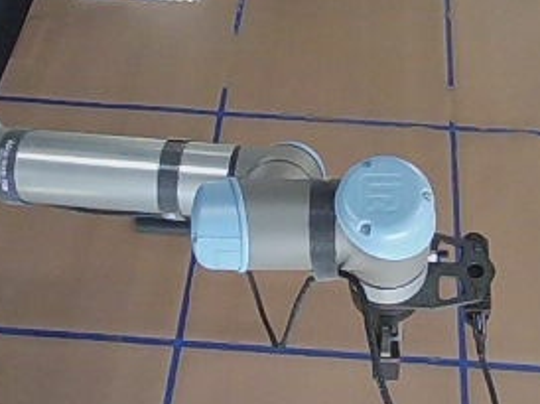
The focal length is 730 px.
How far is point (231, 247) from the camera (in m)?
0.574
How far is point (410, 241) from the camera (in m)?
0.544
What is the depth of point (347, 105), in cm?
126.9
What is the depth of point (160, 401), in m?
0.979
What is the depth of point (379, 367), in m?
0.720
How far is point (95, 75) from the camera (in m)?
1.307
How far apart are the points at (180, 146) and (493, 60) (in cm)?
77.9
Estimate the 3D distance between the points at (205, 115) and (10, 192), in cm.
55.1
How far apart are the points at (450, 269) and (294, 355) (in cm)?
41.3
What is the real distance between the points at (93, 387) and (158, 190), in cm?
43.2
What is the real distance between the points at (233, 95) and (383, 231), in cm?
78.0
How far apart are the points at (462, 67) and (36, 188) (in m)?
0.825
